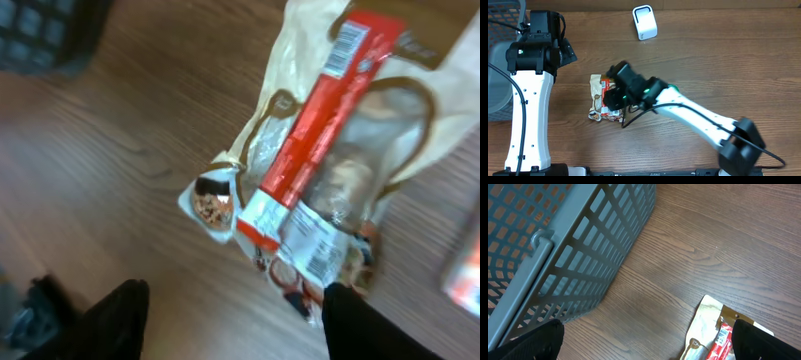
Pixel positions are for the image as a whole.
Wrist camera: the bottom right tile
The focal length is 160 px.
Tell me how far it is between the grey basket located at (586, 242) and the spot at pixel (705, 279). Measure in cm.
27.8 cm
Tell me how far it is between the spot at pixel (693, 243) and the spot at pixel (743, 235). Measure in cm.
11.6 cm
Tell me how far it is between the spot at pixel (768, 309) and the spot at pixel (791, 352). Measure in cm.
35.0 cm
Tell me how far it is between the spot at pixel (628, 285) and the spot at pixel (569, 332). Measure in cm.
19.5 cm
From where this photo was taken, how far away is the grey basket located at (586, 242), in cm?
20.1 cm
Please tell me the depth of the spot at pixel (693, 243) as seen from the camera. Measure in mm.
389 mm
